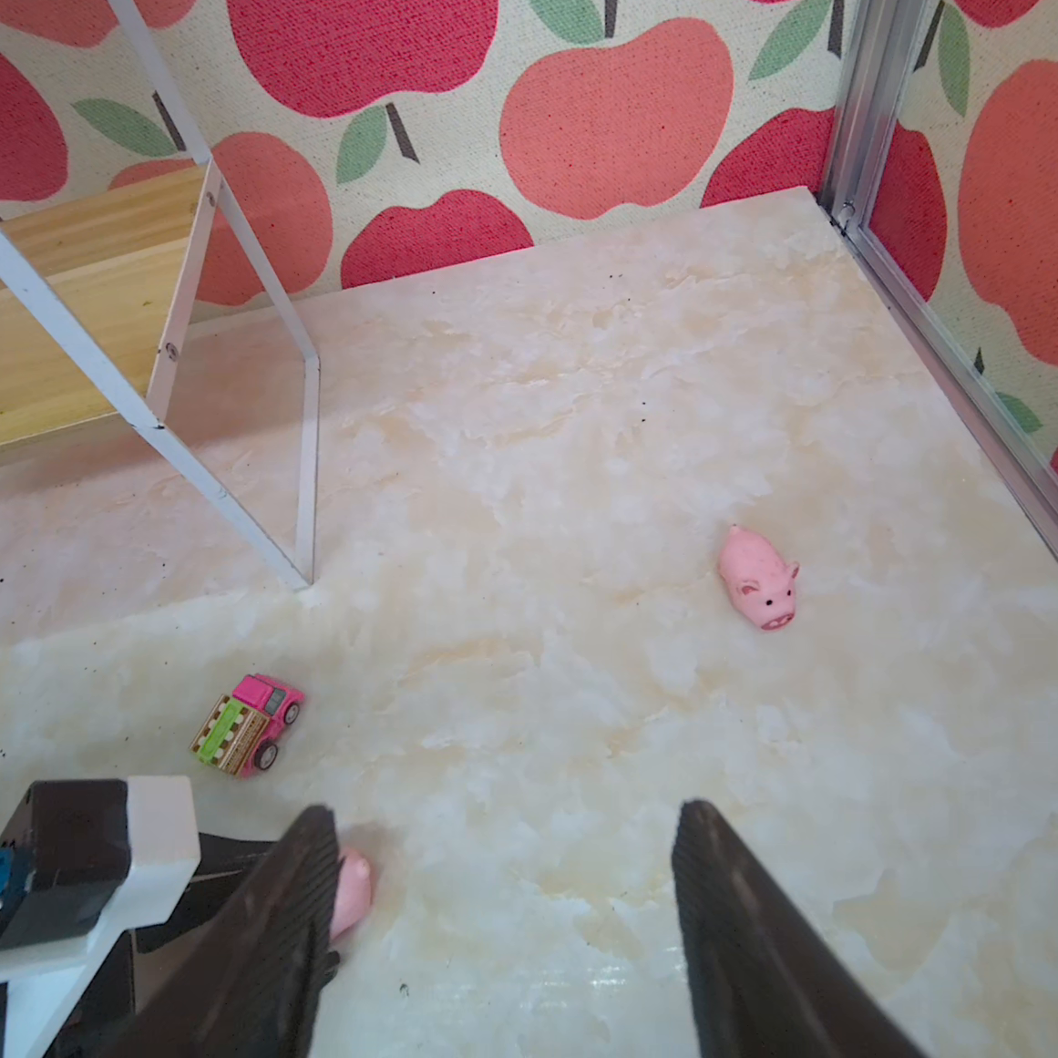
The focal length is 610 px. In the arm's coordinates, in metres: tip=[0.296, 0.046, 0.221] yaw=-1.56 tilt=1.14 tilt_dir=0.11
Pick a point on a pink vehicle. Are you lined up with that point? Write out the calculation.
Pink vehicle: pixel (250, 718)
Spot straight below the gripper: (597, 935)
Error right in the picture ≈ -0.163 m
Error up in the picture ≈ 0.085 m
Picture right, in the arm's axes = (cos(yaw), sin(yaw)) = (cos(-1.56), sin(-1.56)) = (0.011, -1.000)
Picture up, in the arm's axes = (-sin(yaw), cos(yaw)) = (1.000, 0.011)
Move = error right · picture right + error up · picture up = -0.163 · (0.011, -1.000) + 0.085 · (1.000, 0.011) = (0.083, 0.164) m
Target = tip + move = (0.296, 0.046) + (0.083, 0.164) = (0.379, 0.210) m
Length of the move = √(0.083² + 0.164²) = 0.184 m
Lined up (within 0.02 m)? 0.184 ≥ 0.02, so no
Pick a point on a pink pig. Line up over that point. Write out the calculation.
Pink pig: pixel (754, 570)
Spot straight below the gripper: (597, 935)
Error right in the picture ≈ 0.094 m
Error up in the picture ≈ 0.140 m
Picture right, in the arm's axes = (cos(yaw), sin(yaw)) = (cos(-1.56), sin(-1.56)) = (0.011, -1.000)
Picture up, in the arm's axes = (-sin(yaw), cos(yaw)) = (1.000, 0.011)
Move = error right · picture right + error up · picture up = 0.094 · (0.011, -1.000) + 0.140 · (1.000, 0.011) = (0.141, -0.092) m
Target = tip + move = (0.296, 0.046) + (0.141, -0.092) = (0.437, -0.046) m
Length of the move = √(0.141² + (-0.092)²) = 0.168 m
Lined up already (within 0.02 m)? 0.168 ≥ 0.02, so no
